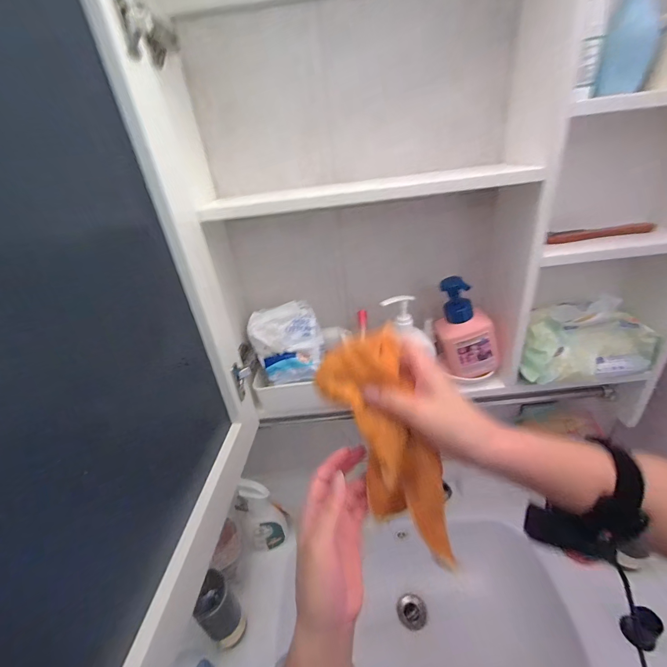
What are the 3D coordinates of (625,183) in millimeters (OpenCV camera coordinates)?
(465, -238, 519)

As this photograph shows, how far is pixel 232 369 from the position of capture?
0.48 m

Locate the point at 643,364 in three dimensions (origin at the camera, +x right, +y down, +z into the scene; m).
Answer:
(0.501, 0.050, 0.527)

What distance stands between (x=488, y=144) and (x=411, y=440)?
43.3 cm

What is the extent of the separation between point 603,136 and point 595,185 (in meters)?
0.07

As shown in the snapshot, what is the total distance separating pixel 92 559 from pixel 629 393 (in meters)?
0.81

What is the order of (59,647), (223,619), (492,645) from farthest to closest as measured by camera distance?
1. (492,645)
2. (223,619)
3. (59,647)

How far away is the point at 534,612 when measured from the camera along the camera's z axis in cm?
61.1

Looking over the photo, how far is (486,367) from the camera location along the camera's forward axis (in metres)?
0.55

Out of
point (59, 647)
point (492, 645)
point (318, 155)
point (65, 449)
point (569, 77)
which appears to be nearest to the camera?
point (59, 647)

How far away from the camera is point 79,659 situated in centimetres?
24.9

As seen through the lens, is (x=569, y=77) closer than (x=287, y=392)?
Yes

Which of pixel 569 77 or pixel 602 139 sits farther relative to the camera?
pixel 602 139

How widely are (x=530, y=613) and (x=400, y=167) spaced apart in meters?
0.84

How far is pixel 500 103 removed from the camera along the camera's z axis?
0.46 metres

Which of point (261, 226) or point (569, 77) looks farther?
point (261, 226)

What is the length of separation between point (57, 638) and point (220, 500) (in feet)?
0.61

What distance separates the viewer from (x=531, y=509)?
0.32 meters

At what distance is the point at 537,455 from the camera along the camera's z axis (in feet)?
0.89

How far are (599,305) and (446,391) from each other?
418mm

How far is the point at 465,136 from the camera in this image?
0.47 metres

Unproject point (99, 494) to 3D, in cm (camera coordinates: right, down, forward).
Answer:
(-22.2, 15.2, 31.0)

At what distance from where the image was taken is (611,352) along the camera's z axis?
1.737 ft
